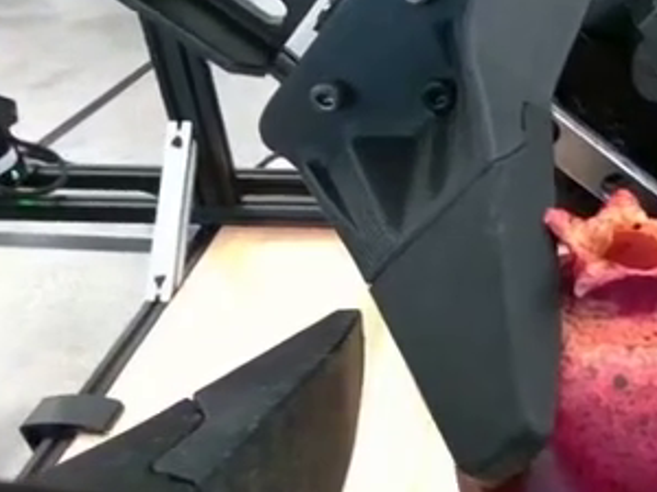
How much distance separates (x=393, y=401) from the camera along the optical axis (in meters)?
0.453

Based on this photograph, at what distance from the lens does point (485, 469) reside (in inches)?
3.00

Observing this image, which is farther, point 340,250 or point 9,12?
point 9,12

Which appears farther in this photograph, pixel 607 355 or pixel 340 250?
pixel 340 250

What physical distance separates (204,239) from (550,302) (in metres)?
0.570

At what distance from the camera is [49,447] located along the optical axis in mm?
478

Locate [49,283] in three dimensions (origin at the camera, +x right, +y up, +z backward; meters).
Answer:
(-0.705, -0.093, -2.029)

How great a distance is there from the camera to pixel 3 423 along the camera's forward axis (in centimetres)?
165.4

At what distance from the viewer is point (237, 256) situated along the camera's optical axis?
1.970 ft

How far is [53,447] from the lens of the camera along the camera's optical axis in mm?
479

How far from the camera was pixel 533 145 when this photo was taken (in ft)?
0.281

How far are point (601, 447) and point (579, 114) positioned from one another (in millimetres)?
86

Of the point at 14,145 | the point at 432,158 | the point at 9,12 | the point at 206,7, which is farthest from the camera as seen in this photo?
the point at 9,12

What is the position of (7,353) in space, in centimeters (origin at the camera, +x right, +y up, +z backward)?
(-72.4, -24.5, -183.6)

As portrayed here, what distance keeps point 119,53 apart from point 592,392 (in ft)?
10.847

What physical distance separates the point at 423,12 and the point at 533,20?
0.055ft

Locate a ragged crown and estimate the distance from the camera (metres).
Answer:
(634, 241), 0.080 metres

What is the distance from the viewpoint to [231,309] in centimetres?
55.2
